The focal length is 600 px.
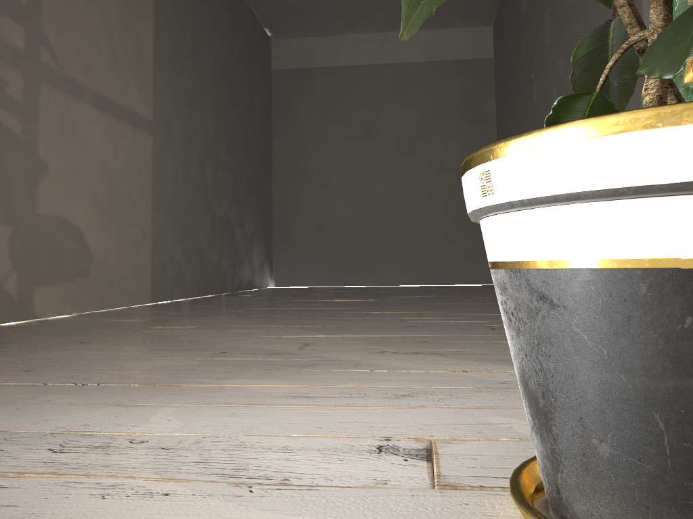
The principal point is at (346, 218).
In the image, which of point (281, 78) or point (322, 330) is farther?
point (281, 78)

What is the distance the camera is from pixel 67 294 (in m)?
2.90

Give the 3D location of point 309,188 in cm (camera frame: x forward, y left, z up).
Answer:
(708, 44, 35)

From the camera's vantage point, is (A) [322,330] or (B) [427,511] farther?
(A) [322,330]

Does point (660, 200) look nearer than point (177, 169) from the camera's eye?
Yes

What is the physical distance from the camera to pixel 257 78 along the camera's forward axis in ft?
21.6

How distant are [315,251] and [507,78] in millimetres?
2848

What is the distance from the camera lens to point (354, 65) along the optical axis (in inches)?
281

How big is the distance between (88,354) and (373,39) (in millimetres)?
6216

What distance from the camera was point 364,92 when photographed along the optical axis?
23.3 feet

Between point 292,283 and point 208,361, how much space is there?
568cm

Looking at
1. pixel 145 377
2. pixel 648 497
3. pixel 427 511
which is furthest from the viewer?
pixel 145 377

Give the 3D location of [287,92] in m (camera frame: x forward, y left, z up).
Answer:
(7.20, 0.70, 1.52)

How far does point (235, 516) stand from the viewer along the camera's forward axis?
1.65 feet

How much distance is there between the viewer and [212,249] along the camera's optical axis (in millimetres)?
4975

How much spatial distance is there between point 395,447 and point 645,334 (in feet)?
1.32

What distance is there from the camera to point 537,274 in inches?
16.1

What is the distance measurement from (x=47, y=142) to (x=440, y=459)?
2.67m

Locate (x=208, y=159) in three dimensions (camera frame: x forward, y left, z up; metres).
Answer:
(4.93, 1.14, 0.49)

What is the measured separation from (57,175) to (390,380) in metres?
2.33

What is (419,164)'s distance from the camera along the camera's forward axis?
22.8 feet

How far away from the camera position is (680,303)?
0.34 m

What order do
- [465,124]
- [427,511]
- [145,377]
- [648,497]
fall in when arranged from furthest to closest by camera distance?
[465,124]
[145,377]
[427,511]
[648,497]
